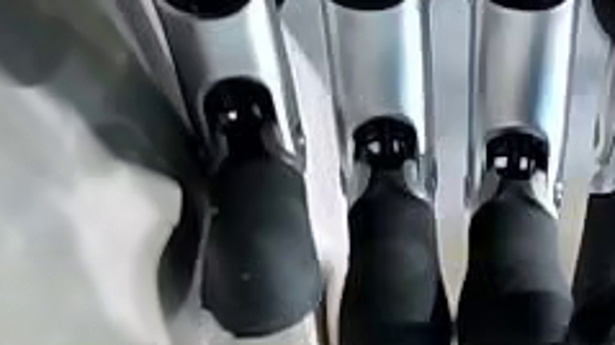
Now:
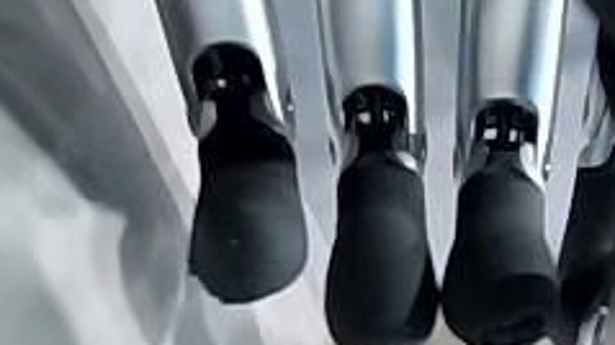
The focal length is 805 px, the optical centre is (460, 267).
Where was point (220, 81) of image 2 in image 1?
moved
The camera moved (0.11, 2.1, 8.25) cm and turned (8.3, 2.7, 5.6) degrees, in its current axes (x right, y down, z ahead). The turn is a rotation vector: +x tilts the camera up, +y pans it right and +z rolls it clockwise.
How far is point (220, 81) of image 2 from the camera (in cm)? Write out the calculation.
In image 1: it moved, so can't triangulate
Depth by eye ~ 13.2 cm
